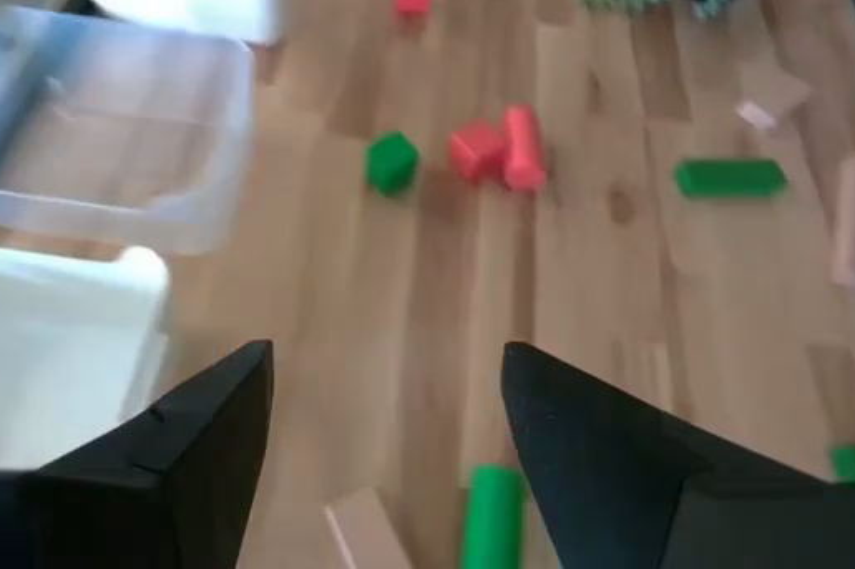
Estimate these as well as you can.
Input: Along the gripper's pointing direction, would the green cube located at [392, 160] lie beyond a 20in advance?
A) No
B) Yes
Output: A)
